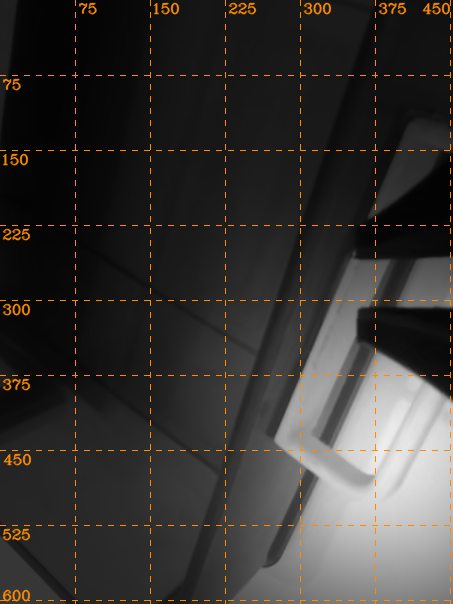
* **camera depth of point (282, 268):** 0.262 m
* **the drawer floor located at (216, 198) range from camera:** 0.276 m
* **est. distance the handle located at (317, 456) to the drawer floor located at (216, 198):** 0.128 m
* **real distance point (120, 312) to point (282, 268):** 0.107 m
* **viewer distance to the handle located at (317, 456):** 0.195 m
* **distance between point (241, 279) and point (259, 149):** 0.057 m
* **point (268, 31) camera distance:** 0.242 m
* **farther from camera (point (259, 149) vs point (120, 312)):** Point (120, 312)
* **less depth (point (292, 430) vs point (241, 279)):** Point (292, 430)
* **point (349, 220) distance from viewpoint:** 0.160 m
